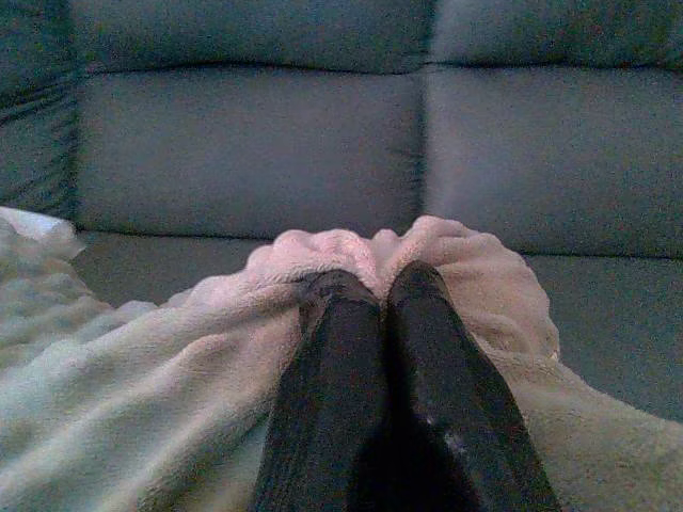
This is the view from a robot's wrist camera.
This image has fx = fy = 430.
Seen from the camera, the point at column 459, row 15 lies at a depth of 57 cm.
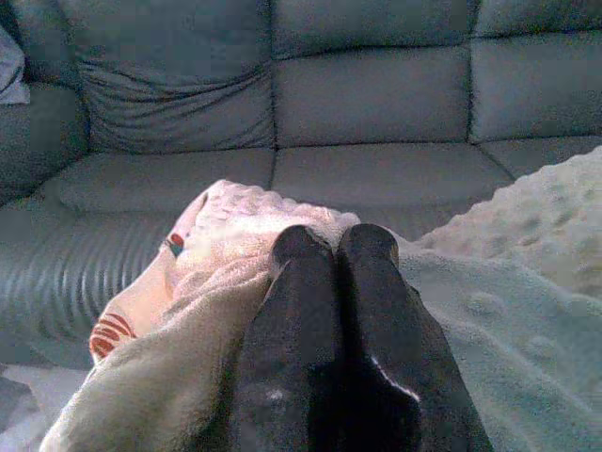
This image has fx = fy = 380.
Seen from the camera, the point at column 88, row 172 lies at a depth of 89 cm.
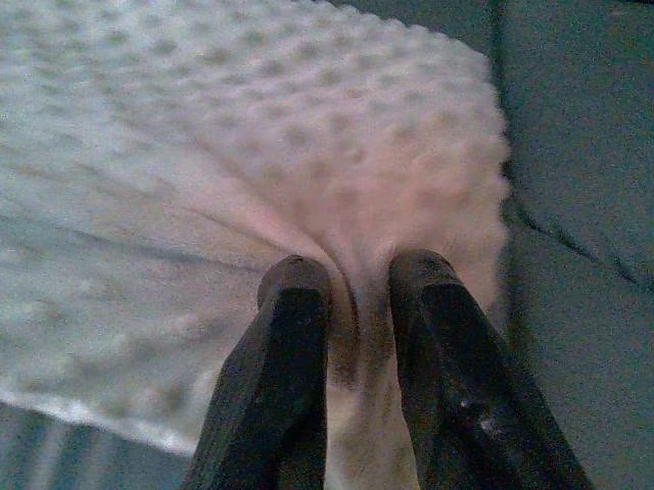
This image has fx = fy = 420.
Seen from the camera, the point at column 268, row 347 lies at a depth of 6 cm.
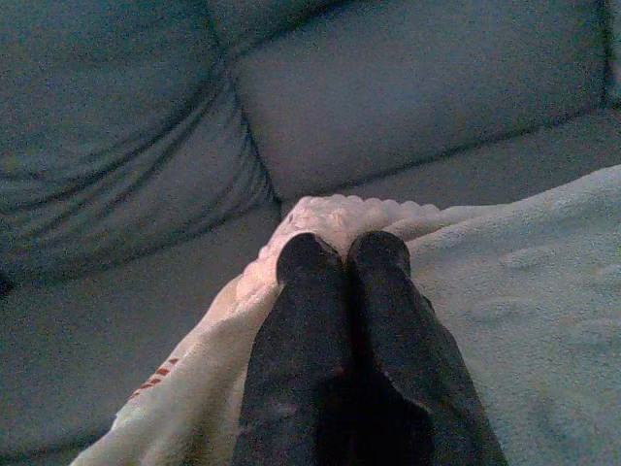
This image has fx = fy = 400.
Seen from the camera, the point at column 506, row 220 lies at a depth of 11 cm.
